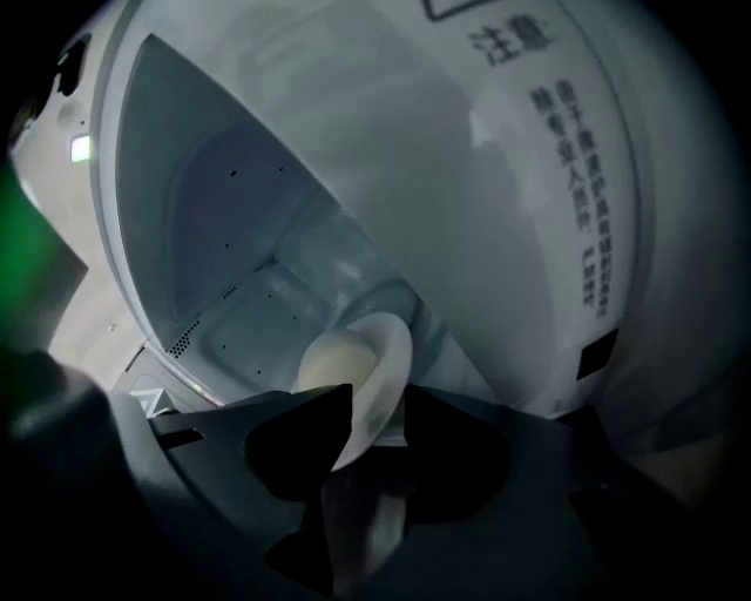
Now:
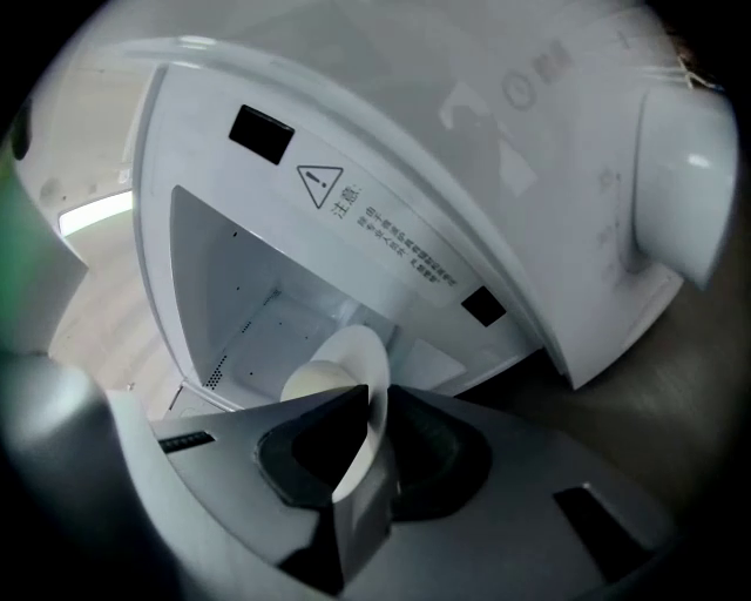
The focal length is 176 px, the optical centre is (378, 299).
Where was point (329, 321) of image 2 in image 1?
[323, 305]
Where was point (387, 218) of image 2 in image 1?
[592, 131]
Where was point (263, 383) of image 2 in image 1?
[236, 359]
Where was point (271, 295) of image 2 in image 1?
[266, 262]
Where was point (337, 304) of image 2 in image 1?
[338, 289]
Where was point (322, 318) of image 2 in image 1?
[316, 300]
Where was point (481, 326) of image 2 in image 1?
[571, 378]
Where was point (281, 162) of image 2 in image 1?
out of view
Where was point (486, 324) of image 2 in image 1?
[577, 376]
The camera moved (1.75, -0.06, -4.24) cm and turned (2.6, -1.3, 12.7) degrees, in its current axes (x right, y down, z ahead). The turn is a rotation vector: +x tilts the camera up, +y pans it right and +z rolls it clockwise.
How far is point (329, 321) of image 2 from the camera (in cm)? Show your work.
Match in image 1: (323, 305)
Lens distortion: small
Without the rotation = (323, 305) rotated by (-2.6, 1.3, -12.7) degrees = (331, 324)
Shift in y = 324 − 321 = 3 px, too small to triangulate
Depth by eye ≈ 42.4 cm
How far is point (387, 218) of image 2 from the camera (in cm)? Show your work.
Match in image 1: (592, 131)
Lens distortion: too large to triangulate
Depth by eye ≈ 5.0 cm
